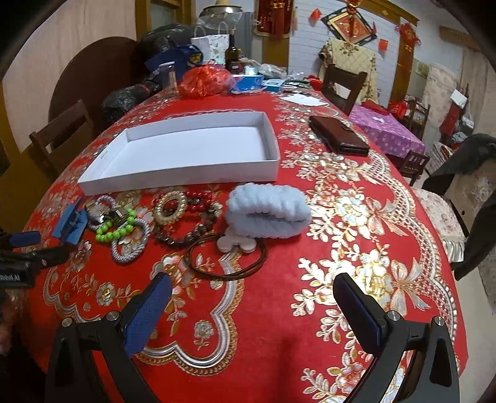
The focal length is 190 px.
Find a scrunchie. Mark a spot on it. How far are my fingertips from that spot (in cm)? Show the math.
Where the fingertips would meet: pixel (250, 273), depth ≈ 12.9 cm
Scrunchie: pixel (269, 210), depth ≈ 16.6 cm
Ahead = object depth - fingertip depth = 16.6 - 12.9 = 3.7 cm
Right of the fingertips ≈ 1.6 cm
Down from the fingertips ≈ -4.5 cm
Total distance = sqrt(ahead^2 + right^2 + down^2) = sqrt(3.7^2 + 1.6^2 + (-4.5)^2) = 6.0 cm
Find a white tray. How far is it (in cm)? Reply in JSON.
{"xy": [228, 146], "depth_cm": 31.9}
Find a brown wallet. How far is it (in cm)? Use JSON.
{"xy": [338, 137], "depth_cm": 31.8}
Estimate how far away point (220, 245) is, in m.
0.182
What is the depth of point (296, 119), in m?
0.424
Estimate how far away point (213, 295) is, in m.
0.155
